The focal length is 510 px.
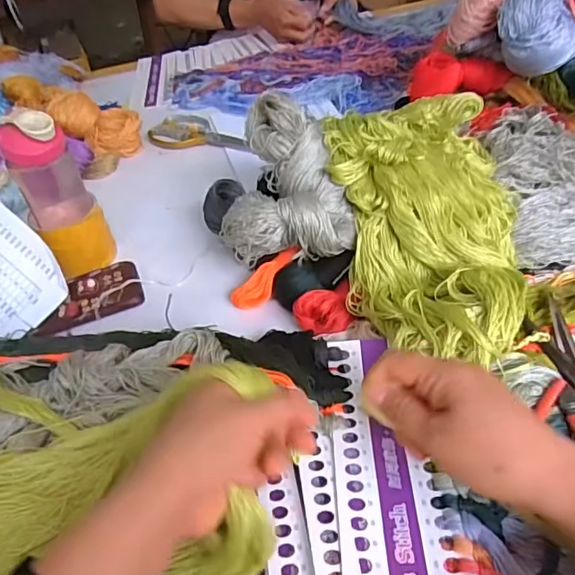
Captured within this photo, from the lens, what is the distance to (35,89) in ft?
2.513

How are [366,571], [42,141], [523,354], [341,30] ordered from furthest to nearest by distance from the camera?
[341,30], [42,141], [523,354], [366,571]

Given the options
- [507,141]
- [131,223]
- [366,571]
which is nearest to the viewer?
[366,571]

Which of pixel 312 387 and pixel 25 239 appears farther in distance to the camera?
pixel 25 239

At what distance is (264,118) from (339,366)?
290mm

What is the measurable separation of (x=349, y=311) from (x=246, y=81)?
631 millimetres

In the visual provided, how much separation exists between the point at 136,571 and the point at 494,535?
22.4cm

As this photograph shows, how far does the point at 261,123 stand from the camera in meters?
0.566

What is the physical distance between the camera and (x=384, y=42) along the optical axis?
1018mm

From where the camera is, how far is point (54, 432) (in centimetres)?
38.8

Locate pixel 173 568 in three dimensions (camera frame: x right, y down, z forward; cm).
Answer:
(-7.3, 18.1, 32.9)

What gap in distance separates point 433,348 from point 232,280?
0.278 meters

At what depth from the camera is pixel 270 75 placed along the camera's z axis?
0.986 metres

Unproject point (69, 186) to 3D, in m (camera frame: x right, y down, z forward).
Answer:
(-0.245, -0.114, 0.574)

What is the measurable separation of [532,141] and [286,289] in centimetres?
32.4

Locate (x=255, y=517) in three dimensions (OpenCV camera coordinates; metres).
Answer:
(-0.021, 0.148, 0.327)

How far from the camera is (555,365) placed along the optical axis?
1.360 feet

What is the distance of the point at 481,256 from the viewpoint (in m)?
0.473

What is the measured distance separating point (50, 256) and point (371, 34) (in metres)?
0.814

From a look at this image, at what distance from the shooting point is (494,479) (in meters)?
0.280

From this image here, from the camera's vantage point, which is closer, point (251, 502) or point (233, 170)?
point (251, 502)

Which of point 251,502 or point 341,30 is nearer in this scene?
point 251,502

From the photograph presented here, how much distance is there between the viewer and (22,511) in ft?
1.160
